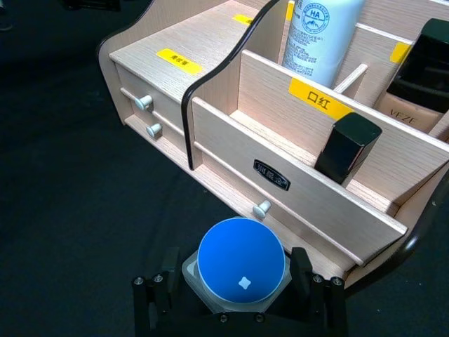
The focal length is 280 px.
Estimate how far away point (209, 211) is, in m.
0.249
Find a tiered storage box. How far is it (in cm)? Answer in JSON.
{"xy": [232, 151], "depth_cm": 20.8}
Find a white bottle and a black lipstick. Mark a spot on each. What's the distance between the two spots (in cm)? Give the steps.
White bottle: at (319, 38), depth ~ 18.3 cm
Black lipstick: at (345, 147), depth ~ 14.6 cm
Difference in the image plane ~ 7.5 cm
Depth difference = 18.3 - 14.6 = 3.7 cm
Total distance = sqrt(difference in the image plane**2 + depth difference**2) = sqrt(7.5**2 + 3.7**2) = 8.4 cm
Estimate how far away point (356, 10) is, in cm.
17.2
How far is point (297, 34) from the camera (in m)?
0.192
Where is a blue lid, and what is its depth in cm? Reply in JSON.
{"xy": [240, 260], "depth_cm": 16.7}
